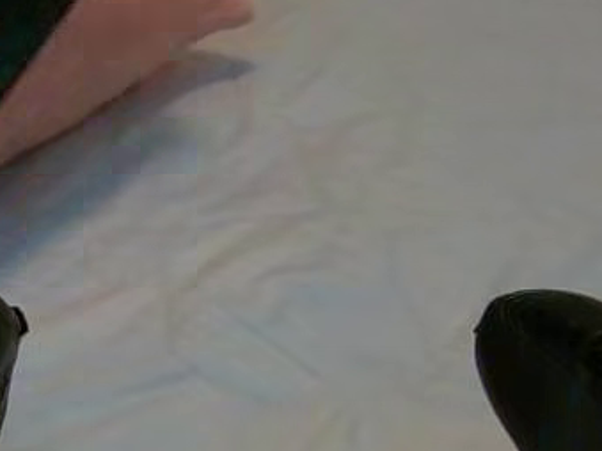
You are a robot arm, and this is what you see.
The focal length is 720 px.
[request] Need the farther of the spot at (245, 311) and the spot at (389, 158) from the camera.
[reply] spot at (389, 158)
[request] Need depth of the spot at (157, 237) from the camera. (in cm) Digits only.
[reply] 37.9
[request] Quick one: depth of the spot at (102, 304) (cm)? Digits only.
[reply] 33.7
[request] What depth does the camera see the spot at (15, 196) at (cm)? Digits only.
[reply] 40.3
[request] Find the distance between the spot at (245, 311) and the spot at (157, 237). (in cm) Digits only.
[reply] 7.3
